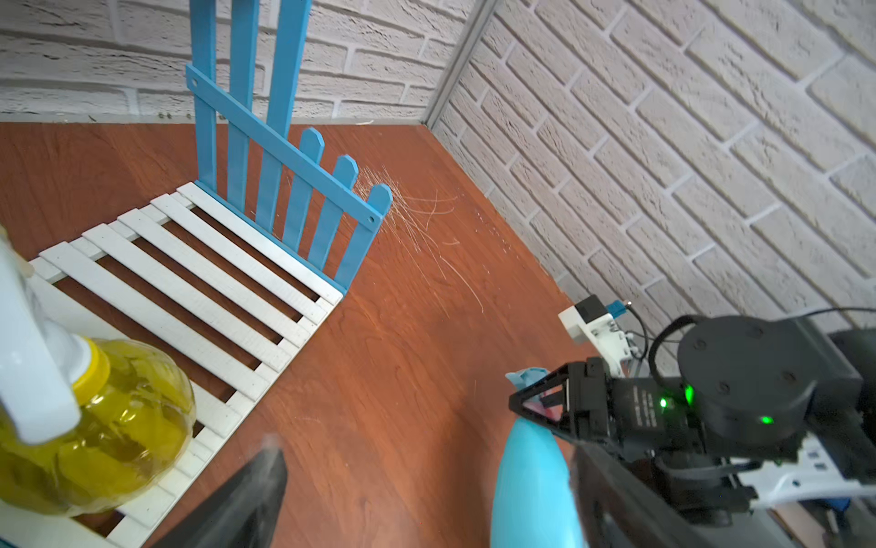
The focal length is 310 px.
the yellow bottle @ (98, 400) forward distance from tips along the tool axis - 4.4 cm
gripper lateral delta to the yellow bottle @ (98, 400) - 15.7 cm left
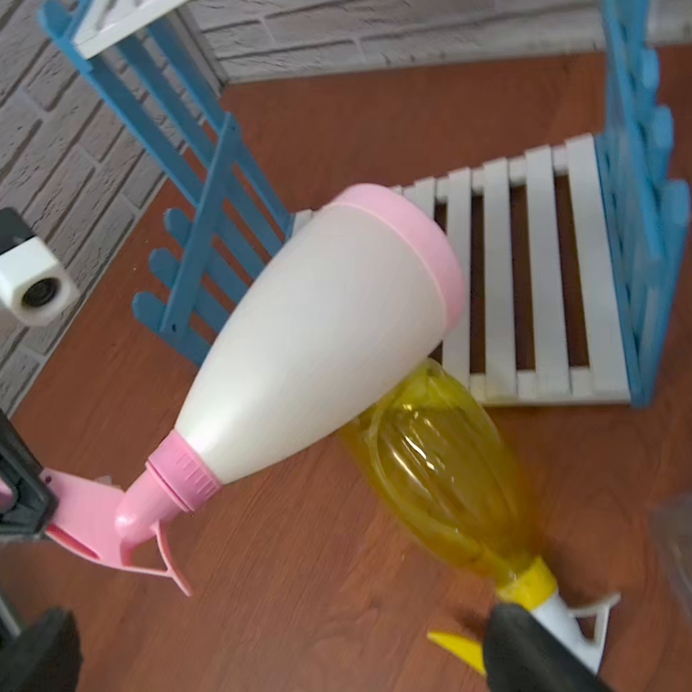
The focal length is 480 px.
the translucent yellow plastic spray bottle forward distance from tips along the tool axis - 17.2 cm
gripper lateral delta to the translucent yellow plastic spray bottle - 8.2 cm right
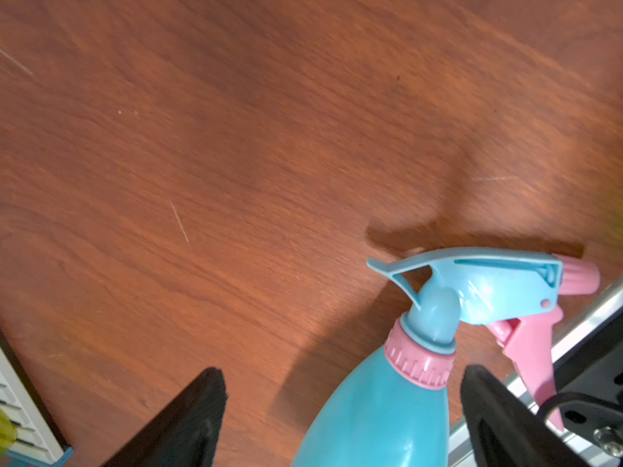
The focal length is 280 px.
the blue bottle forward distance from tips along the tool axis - 1.3 cm
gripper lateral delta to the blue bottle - 1.4 cm right
